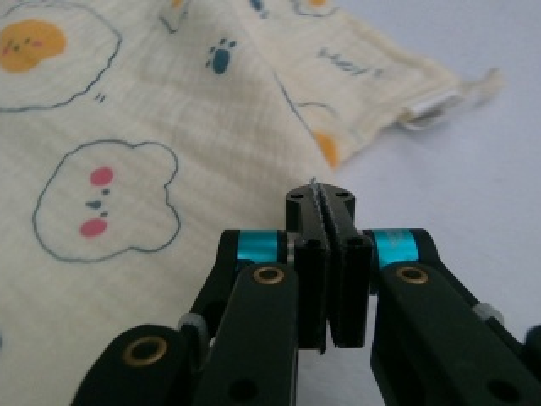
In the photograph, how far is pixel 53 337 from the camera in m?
0.112

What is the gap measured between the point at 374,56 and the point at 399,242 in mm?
139

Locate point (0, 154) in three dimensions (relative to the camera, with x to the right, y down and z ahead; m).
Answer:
(-0.106, -0.019, 0.146)

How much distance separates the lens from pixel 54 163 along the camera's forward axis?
0.433ft

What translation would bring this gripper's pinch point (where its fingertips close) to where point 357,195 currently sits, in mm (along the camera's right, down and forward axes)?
(23, -9, 32)

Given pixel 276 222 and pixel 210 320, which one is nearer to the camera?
pixel 210 320

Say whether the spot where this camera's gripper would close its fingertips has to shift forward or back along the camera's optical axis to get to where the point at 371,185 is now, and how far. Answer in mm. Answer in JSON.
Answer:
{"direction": "forward", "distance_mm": 35}

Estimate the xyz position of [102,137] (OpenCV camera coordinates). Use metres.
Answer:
(-0.064, -0.025, 0.142)

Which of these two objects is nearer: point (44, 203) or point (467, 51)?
point (44, 203)

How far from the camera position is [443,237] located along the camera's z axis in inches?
5.35

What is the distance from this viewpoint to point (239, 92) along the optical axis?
160 mm

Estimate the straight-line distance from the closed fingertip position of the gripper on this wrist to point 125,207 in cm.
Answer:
5.8

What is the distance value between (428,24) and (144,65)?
0.518ft

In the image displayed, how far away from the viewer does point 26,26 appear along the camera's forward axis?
184mm

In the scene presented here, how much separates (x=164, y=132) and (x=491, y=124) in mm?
147

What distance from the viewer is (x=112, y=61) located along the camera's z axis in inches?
6.76

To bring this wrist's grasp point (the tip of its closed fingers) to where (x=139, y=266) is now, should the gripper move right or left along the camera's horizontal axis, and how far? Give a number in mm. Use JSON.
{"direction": "left", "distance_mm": 48}

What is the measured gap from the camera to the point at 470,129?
16.6 centimetres

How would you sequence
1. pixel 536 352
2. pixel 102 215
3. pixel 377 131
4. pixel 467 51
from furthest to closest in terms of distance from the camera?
pixel 467 51 > pixel 377 131 > pixel 102 215 > pixel 536 352

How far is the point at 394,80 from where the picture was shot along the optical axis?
0.592 feet

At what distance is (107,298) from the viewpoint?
0.359 ft

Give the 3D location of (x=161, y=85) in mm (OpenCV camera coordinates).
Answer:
(-49, -53, 166)

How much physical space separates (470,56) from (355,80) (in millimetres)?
70

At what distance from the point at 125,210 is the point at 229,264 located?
2.10 inches

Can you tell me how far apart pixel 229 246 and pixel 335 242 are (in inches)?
0.94

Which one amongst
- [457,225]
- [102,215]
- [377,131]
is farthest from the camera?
[377,131]

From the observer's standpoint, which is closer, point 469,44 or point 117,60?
point 117,60
